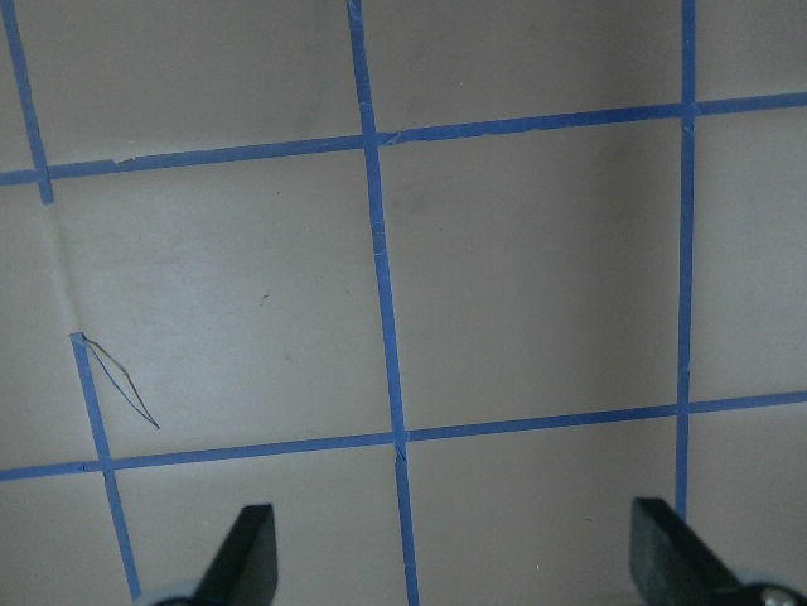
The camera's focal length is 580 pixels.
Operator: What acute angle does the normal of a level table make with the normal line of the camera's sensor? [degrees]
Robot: 13
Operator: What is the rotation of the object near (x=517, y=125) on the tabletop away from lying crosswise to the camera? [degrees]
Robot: 6
